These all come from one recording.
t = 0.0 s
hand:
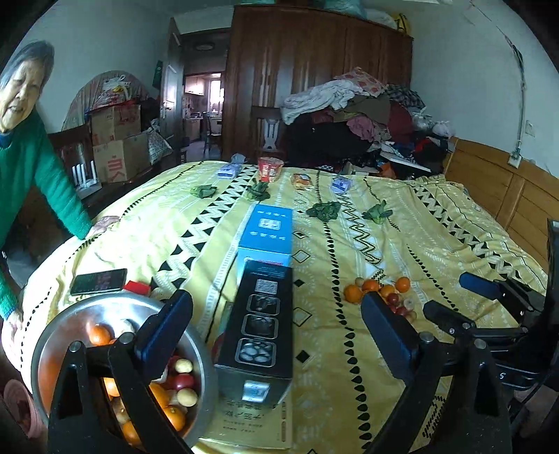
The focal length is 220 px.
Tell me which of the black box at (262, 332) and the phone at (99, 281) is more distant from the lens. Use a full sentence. Of the black box at (262, 332) and the phone at (99, 281), the more distant from the viewpoint is the phone.
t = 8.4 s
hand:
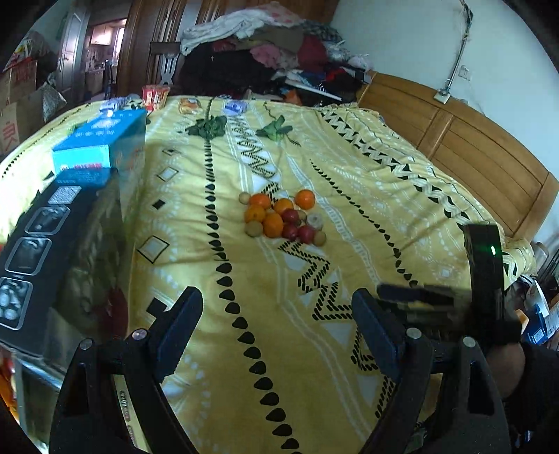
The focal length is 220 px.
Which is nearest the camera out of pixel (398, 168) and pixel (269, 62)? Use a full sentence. Looking at pixel (398, 168) and pixel (269, 62), what sits nearer the lens is pixel (398, 168).
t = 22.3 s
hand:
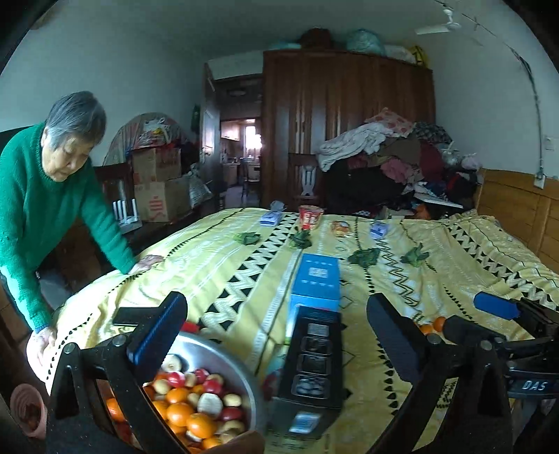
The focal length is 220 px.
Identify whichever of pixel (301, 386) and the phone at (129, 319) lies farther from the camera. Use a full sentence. When pixel (301, 386) and the phone at (129, 319) are compared by camera distance, the farther is the phone at (129, 319).
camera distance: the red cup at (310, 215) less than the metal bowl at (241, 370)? no
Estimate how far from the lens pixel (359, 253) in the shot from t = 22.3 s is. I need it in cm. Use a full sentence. Judging by eye, pixel (359, 253) in the shot from t = 22.3 s is 78.1 cm from the camera.
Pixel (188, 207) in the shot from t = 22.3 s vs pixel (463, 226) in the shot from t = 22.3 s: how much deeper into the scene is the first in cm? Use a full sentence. The extra depth of pixel (188, 207) in the shot from t = 22.3 s over pixel (463, 226) in the shot from t = 22.3 s is 99.4 cm.
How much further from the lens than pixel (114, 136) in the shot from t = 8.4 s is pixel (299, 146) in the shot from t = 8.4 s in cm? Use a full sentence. From the viewpoint, pixel (299, 146) in the shot from t = 8.4 s is farther than pixel (114, 136) in the shot from t = 8.4 s by approximately 52.7 cm.
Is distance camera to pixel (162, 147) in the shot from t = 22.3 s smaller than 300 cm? yes
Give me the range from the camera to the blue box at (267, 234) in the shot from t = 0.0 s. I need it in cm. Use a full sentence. Measured from the camera, the blue box at (267, 234) in the shot from t = 0.0 s is 36.8 cm away.
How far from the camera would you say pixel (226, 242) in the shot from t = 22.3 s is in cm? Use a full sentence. The picture puts pixel (226, 242) in the shot from t = 22.3 s at a depth of 90.6 cm.
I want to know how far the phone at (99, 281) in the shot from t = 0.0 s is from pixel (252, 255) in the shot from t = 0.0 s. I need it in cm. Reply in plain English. Straight-line distance, the phone at (99, 281) in the shot from t = 0.0 s to pixel (252, 255) in the shot from t = 0.0 s: 39.0 cm.
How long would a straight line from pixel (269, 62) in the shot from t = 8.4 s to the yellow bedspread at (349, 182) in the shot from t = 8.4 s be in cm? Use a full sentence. The distance from pixel (269, 62) in the shot from t = 8.4 s to the yellow bedspread at (349, 182) in the shot from t = 8.4 s is 121.1 cm.
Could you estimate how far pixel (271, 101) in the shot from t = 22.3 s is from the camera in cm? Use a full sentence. In camera coordinates, pixel (271, 101) in the shot from t = 22.3 s has a depth of 200.3 cm.
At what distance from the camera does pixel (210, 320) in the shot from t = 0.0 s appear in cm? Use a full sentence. Pixel (210, 320) in the shot from t = 0.0 s appears at a camera distance of 35.5 cm.
